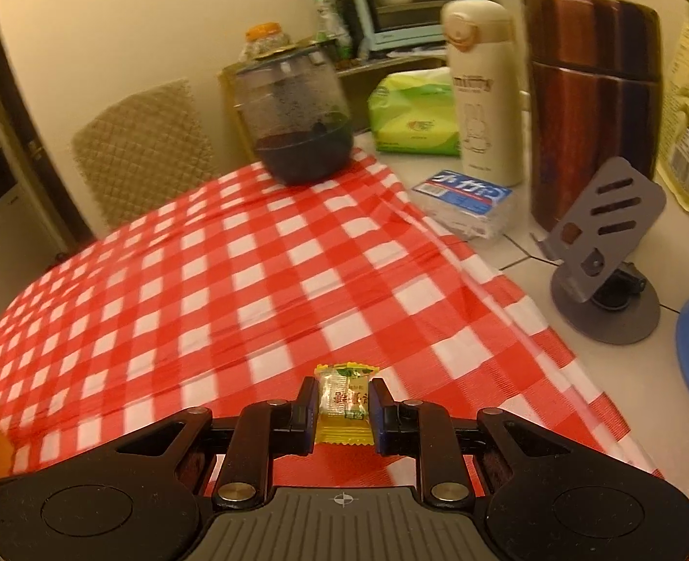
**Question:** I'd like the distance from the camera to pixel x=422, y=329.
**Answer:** Looks like 22.9 centimetres.

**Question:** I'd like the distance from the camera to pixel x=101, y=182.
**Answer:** Looks like 93.6 centimetres.

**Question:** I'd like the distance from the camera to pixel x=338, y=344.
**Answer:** Looks like 23.6 centimetres.

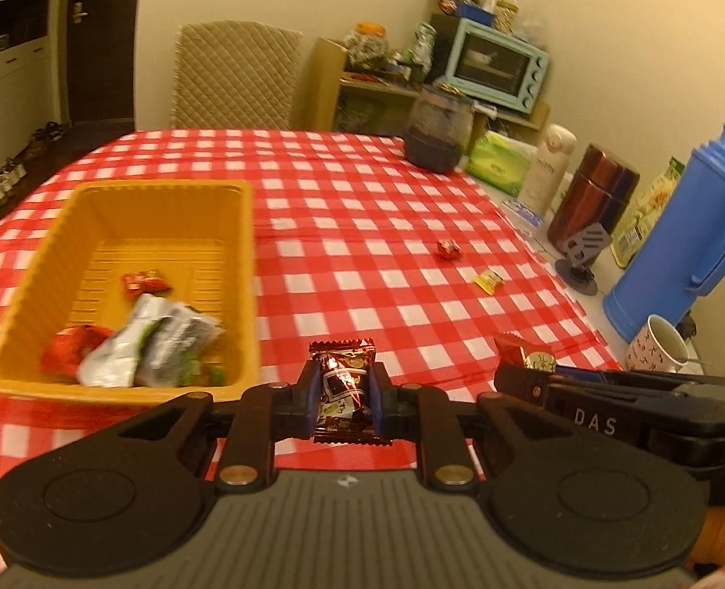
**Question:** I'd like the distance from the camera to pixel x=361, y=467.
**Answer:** Looks like 25.7 centimetres.

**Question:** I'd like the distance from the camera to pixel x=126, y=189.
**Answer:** Looks like 33.7 centimetres.

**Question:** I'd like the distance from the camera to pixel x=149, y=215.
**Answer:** Looks like 36.2 centimetres.

